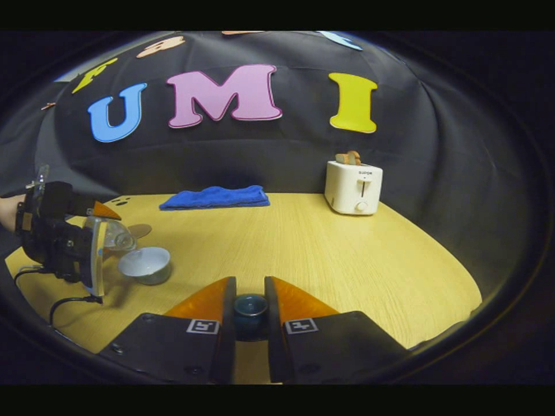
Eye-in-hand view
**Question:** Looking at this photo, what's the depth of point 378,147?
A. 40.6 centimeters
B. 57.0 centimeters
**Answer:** B.

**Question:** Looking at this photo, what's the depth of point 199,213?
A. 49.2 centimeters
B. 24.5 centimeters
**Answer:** A.

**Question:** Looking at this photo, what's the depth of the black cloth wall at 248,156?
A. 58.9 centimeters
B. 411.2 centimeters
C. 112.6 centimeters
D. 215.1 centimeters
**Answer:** A.

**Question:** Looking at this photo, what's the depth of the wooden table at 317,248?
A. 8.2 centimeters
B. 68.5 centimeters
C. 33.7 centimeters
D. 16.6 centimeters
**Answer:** C.

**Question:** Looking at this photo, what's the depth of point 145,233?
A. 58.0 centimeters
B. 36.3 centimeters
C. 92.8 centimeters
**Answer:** B.

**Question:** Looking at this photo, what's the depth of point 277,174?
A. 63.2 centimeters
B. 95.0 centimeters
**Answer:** A.

